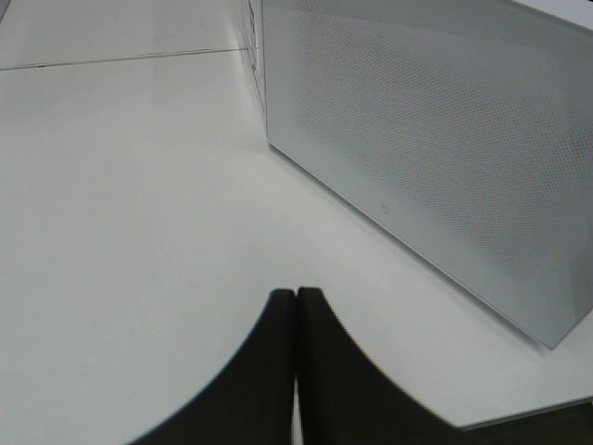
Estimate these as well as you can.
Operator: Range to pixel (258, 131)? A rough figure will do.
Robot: approx. 55 centimeters
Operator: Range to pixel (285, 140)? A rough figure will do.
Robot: approx. 50 centimeters
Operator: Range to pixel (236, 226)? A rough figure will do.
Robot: approx. 45 centimeters
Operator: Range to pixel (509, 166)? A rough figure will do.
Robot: approx. 31 centimeters
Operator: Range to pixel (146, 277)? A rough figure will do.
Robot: approx. 41 centimeters
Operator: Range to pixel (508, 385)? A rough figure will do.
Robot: approx. 35 centimeters
